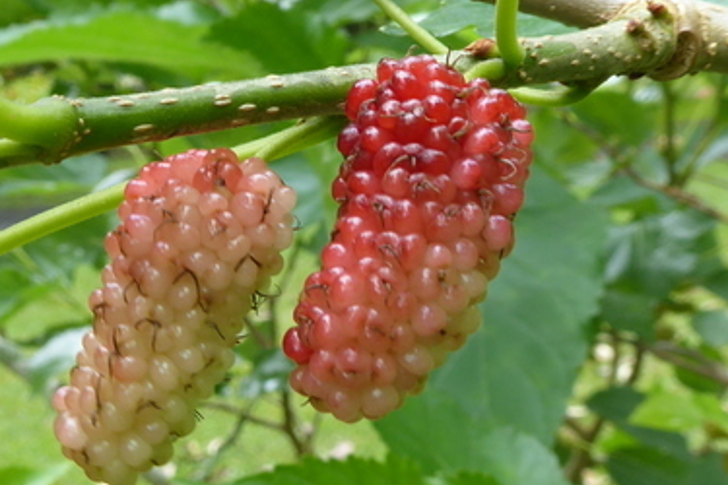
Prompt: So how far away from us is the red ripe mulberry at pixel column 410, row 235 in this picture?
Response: About 9.4 centimetres

